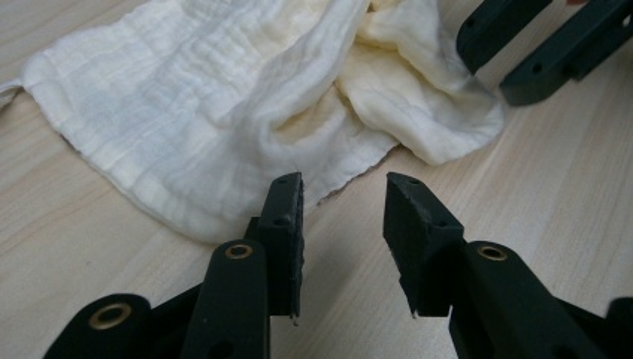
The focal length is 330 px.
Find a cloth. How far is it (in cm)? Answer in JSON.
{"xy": [209, 96], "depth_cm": 15.9}
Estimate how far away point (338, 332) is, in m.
0.116
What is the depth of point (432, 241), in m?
0.070
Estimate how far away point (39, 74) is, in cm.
15.8
